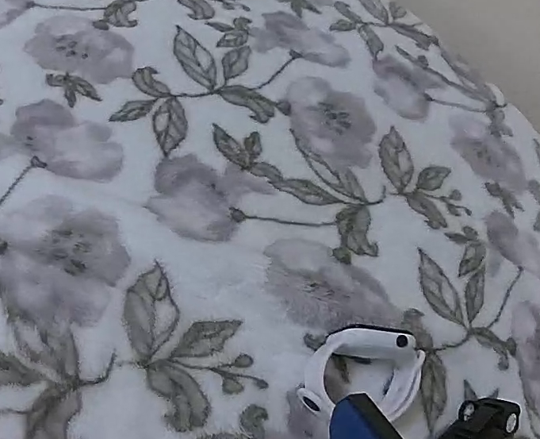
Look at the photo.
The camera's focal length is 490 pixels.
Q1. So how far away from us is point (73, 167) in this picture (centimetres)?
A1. 23.7

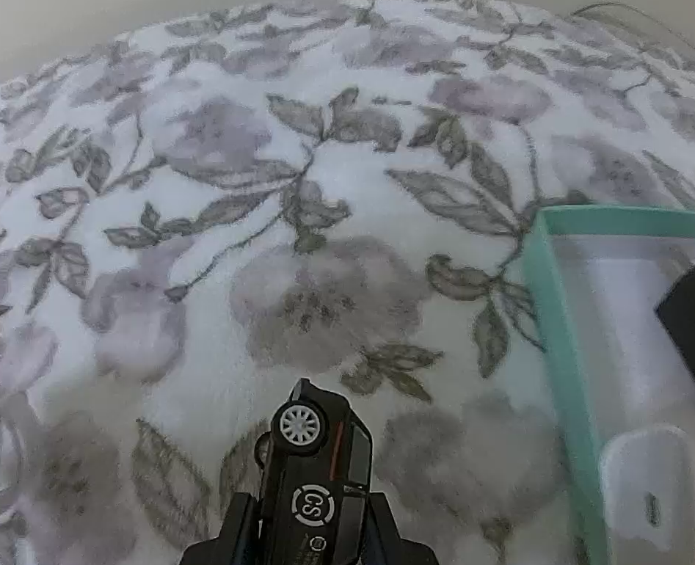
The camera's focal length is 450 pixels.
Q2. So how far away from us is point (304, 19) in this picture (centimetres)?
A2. 29.8

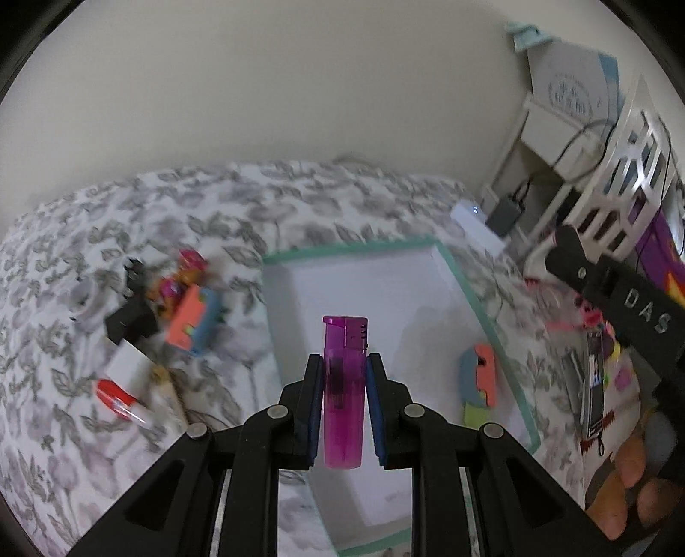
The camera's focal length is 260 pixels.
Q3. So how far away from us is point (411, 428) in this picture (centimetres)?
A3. 6.9

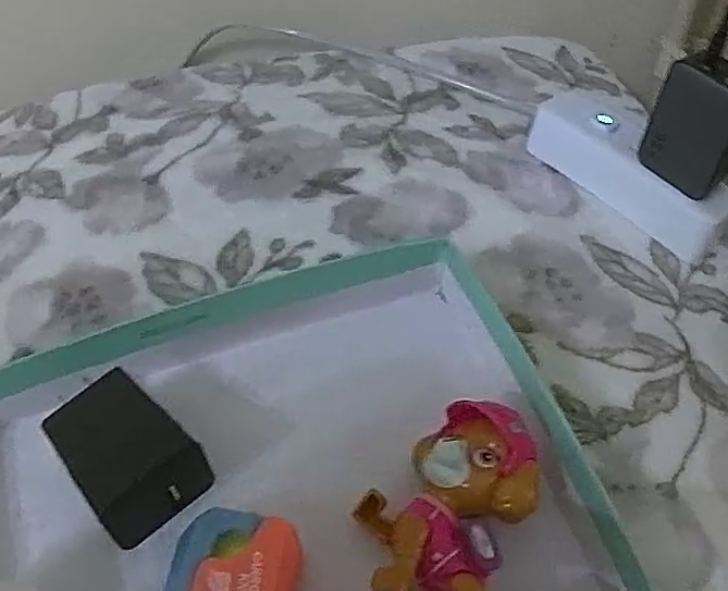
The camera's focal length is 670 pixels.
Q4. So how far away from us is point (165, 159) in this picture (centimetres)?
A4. 35.4

